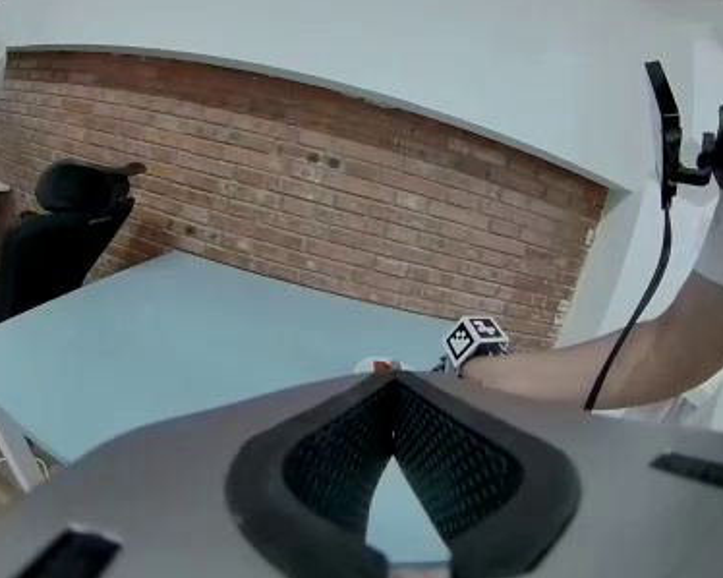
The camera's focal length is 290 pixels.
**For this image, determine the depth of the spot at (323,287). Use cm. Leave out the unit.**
103.3

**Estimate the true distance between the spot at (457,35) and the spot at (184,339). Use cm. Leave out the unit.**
106.7

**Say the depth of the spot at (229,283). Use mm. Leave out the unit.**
899

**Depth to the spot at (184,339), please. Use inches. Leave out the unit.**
23.6

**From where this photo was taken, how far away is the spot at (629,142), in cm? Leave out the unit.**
67.9

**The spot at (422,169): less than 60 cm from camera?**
nope

